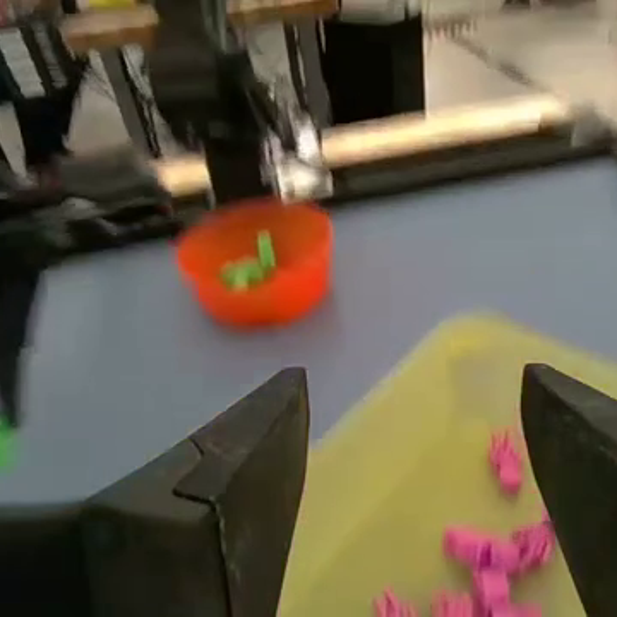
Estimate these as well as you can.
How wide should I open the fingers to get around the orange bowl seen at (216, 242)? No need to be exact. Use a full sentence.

The orange bowl seen at (216, 242) is roughly 0.11 m across.

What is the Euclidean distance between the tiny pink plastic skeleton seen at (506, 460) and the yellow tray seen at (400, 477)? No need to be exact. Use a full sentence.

The 3D distance between the tiny pink plastic skeleton seen at (506, 460) and the yellow tray seen at (400, 477) comes to 0.05 m.

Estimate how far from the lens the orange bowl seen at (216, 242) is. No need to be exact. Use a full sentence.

Relative to the camera, the orange bowl seen at (216, 242) sits at a depth of 0.45 m.

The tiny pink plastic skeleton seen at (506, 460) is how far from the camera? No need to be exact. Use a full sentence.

Along the camera's viewing axis, the tiny pink plastic skeleton seen at (506, 460) is 0.28 m out.

